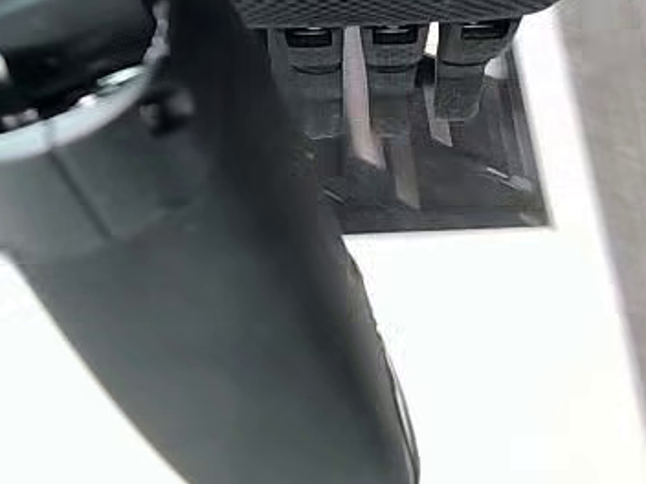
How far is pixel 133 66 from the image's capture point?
0.051 m

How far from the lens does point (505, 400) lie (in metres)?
0.380

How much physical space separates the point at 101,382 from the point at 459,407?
0.312 meters

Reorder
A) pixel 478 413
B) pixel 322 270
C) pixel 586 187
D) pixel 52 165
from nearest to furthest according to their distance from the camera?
pixel 52 165
pixel 322 270
pixel 478 413
pixel 586 187

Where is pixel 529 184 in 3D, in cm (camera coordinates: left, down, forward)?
(-17.6, -4.9, 45.9)

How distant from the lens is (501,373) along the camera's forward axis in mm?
384

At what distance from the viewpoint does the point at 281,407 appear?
2.72 inches

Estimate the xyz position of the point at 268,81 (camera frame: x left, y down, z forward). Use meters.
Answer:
(0.006, -0.018, 0.060)

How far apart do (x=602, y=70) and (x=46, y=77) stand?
0.686 meters

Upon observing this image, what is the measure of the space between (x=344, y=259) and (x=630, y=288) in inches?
25.02

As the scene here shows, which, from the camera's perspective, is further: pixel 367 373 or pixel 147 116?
pixel 367 373

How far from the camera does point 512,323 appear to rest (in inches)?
15.97

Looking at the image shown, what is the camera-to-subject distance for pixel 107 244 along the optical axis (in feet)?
0.169

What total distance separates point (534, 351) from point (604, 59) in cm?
38.7

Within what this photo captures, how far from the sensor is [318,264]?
6.5cm

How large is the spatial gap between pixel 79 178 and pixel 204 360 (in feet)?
0.081

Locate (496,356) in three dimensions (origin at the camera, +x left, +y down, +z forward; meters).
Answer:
(-0.119, 0.078, 0.382)

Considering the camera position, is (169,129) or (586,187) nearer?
(169,129)

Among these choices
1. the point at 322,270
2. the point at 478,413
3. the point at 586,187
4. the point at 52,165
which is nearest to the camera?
the point at 52,165

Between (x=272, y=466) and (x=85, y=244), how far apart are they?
0.041 meters

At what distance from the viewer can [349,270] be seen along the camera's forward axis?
0.252ft

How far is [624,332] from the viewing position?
55.2 centimetres

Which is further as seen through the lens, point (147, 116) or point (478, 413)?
point (478, 413)
